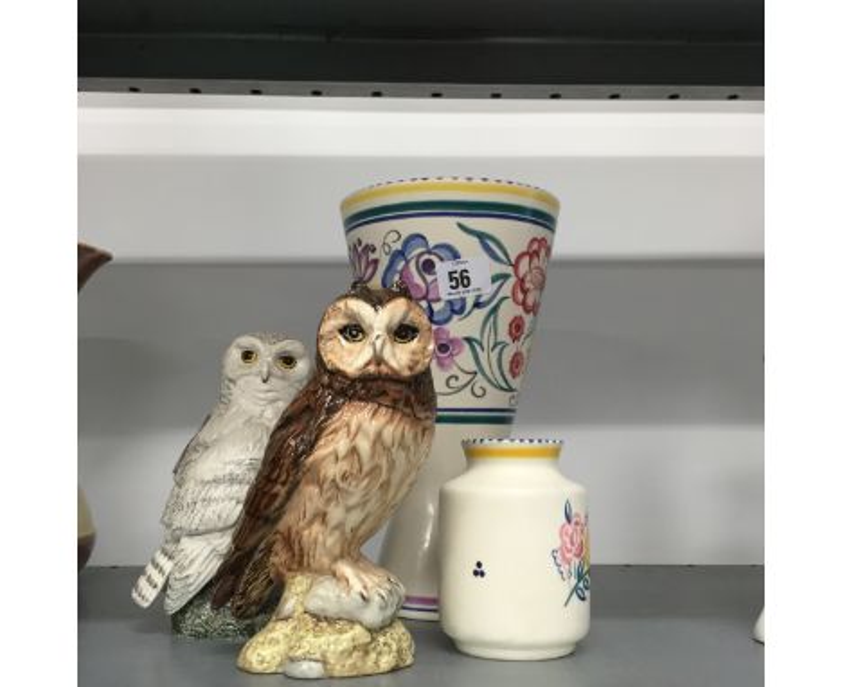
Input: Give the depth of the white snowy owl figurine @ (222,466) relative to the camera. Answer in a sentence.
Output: The camera is separated from the white snowy owl figurine @ (222,466) by 71.9 centimeters.
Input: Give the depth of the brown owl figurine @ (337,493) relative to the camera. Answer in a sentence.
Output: The camera is separated from the brown owl figurine @ (337,493) by 66.2 centimeters.
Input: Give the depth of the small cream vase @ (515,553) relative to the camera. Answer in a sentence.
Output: The camera is separated from the small cream vase @ (515,553) by 66.9 centimeters.
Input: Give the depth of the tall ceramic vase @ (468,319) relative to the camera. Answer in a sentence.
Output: The camera is separated from the tall ceramic vase @ (468,319) by 75.9 centimeters.
